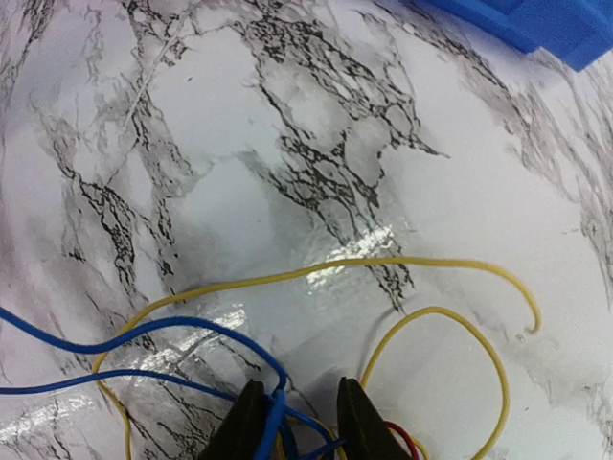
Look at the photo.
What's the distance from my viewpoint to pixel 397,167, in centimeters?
11.0

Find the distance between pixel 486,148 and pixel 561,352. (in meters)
0.095

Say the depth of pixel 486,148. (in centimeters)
11.4

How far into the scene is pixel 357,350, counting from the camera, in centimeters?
10.1

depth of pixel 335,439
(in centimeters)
9.5

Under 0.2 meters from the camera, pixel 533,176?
Yep.

